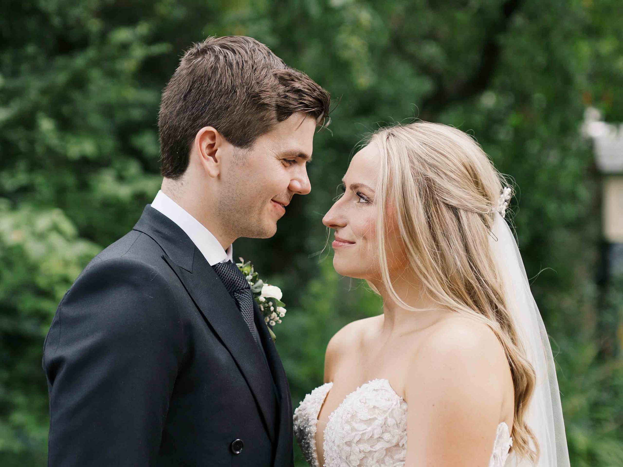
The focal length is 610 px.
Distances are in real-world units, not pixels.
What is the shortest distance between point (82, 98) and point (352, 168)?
12.5 feet

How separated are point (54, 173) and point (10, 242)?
118 centimetres

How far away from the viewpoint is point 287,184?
2363 mm

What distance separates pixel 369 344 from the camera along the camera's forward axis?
269cm

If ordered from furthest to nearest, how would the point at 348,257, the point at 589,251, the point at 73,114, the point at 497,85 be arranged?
the point at 589,251
the point at 497,85
the point at 73,114
the point at 348,257

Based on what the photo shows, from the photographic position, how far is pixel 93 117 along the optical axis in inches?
226

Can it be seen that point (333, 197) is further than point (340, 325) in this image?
Yes

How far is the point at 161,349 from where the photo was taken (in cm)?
182

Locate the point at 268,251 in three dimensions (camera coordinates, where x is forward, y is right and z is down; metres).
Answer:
(9.43, -0.66, 0.28)

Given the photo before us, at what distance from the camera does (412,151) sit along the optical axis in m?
2.43

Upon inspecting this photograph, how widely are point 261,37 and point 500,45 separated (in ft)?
12.4

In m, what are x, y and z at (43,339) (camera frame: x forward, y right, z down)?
(6.18, -2.71, 1.07)

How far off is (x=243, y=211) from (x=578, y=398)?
476 cm

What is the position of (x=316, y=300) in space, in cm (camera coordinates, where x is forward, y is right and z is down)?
(701, 6, 77)

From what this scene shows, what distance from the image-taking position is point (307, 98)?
235 centimetres

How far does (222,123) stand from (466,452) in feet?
4.59

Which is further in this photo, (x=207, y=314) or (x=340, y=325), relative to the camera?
(x=340, y=325)

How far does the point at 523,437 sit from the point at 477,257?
733mm

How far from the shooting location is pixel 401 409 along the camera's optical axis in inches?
86.4

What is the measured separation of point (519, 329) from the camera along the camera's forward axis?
2.42 m

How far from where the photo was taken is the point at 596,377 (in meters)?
6.12

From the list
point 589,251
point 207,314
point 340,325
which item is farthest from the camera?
point 589,251

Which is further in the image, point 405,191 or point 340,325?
point 340,325
